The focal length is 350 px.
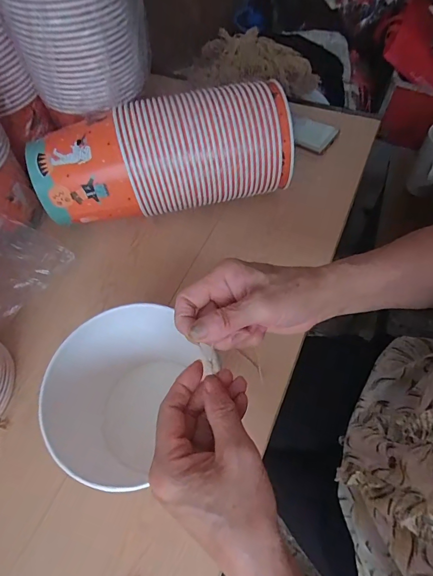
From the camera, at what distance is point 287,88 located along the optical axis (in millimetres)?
758

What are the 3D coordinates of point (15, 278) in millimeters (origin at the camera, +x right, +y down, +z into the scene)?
(-276, -13, 476)

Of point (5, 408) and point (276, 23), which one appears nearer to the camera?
point (5, 408)

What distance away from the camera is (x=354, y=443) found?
384 mm

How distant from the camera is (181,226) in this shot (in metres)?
0.555

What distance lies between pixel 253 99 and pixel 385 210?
0.637 metres

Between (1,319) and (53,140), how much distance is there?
0.257 m

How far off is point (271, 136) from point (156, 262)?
0.254 meters

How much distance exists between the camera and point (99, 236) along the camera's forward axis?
0.523 meters

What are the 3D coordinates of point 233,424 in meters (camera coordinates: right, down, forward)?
(0.012, 0.097, 0.247)

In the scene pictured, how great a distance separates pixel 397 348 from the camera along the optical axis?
17.79 inches

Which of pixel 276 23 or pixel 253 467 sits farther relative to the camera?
pixel 276 23

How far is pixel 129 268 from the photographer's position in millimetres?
534

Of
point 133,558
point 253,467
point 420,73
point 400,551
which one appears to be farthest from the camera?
point 420,73

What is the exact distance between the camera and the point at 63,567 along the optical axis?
438 millimetres

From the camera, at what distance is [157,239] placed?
55.0 cm

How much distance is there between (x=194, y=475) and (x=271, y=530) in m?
0.057

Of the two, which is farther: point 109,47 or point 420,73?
point 420,73

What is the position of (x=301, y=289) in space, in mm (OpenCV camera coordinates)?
(69, 1, 282)

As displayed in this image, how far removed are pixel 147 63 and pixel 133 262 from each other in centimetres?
30.1

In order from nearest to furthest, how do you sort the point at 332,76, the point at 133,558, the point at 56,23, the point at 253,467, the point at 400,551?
the point at 253,467, the point at 400,551, the point at 56,23, the point at 133,558, the point at 332,76

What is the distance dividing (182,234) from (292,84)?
0.465m

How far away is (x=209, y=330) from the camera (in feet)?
0.919
